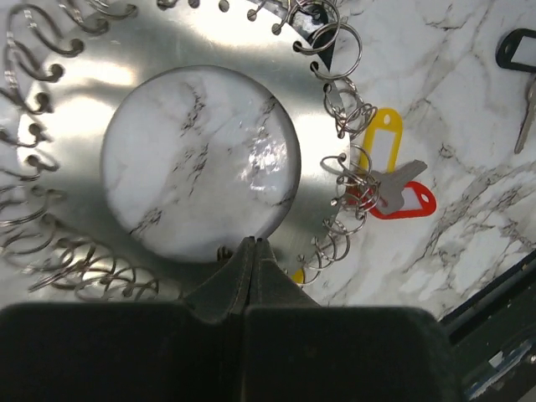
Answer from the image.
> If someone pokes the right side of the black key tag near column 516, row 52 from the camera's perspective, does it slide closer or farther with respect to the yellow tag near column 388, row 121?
Closer
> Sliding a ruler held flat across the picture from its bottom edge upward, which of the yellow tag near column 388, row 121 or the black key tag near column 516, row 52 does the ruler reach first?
The yellow tag
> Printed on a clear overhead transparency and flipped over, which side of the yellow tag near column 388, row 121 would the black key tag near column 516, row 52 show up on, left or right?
Left
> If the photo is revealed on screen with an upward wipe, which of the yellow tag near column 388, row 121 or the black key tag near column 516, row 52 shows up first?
The yellow tag
